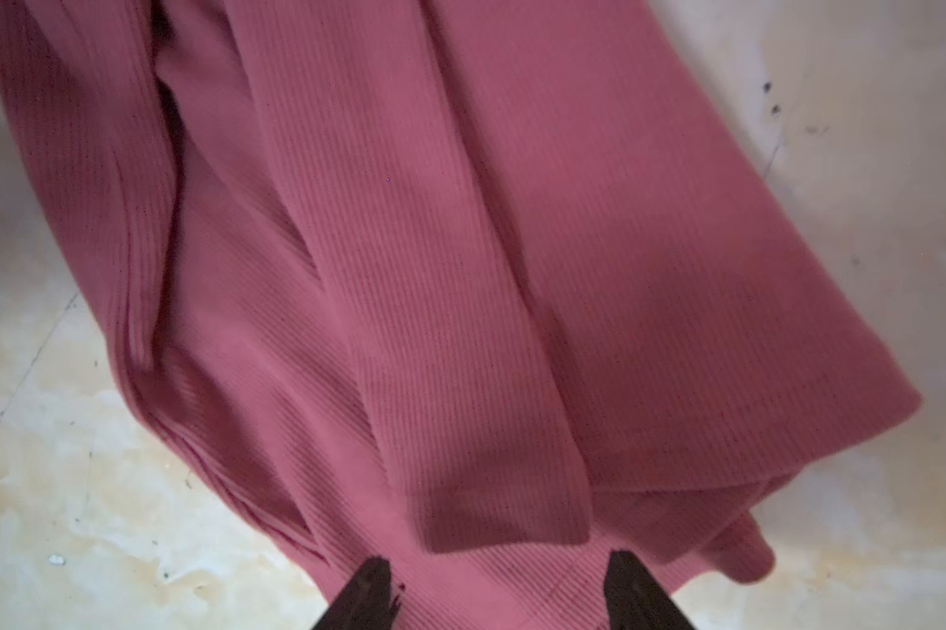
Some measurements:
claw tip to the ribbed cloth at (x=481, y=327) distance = 0.06 metres
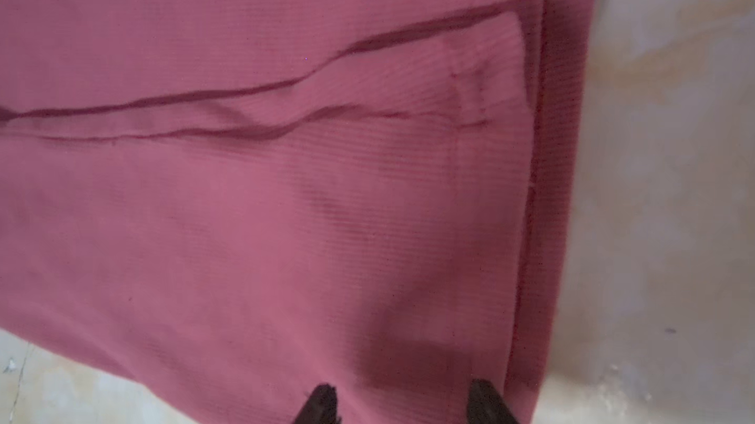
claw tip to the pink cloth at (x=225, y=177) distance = 0.08 metres
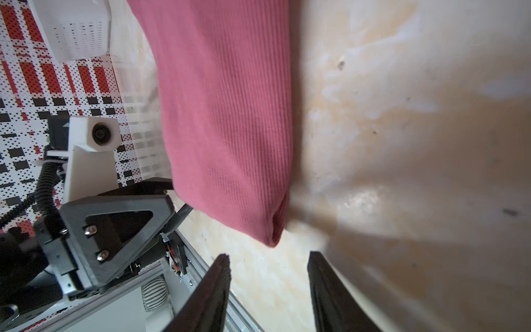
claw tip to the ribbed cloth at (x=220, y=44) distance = 0.10 metres
